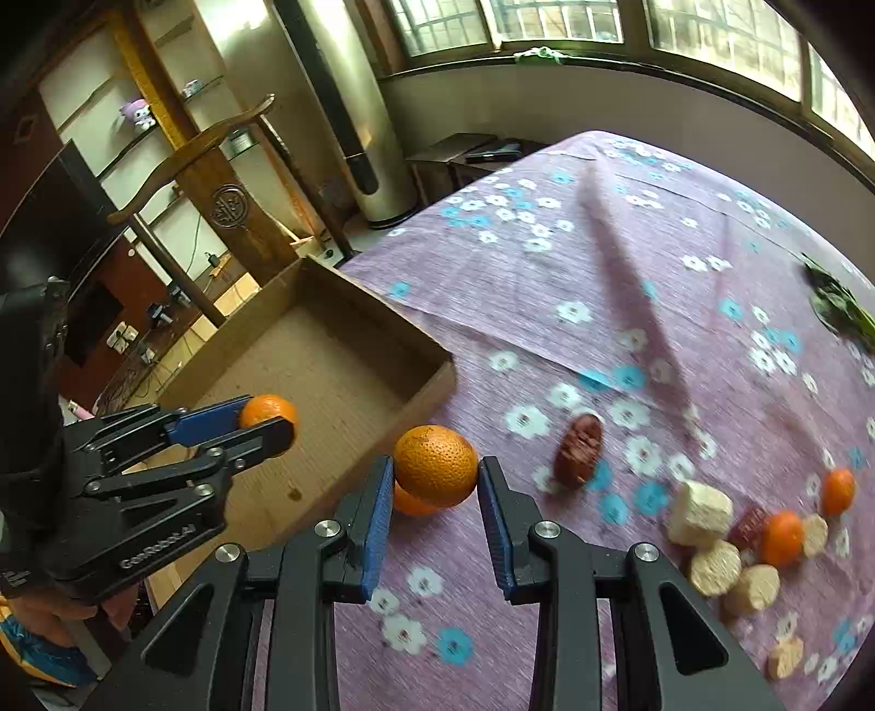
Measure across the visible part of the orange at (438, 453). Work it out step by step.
True size ≈ 2.8 cm
Endpoints: (423, 502), (447, 428)
Size in the image = sqrt((447 - 423)^2 + (502 - 428)^2) = 78 px
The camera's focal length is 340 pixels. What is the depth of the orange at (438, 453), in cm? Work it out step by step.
Distance = focal length * true size / size in the image = 340 * 2.8 / 78 = 12.2 cm
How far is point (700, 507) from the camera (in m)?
0.118
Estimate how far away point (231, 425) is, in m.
0.168
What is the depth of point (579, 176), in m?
0.346
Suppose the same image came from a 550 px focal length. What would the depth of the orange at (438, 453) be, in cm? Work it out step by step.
Distance = focal length * true size / size in the image = 550 * 2.8 / 78 = 19.7 cm
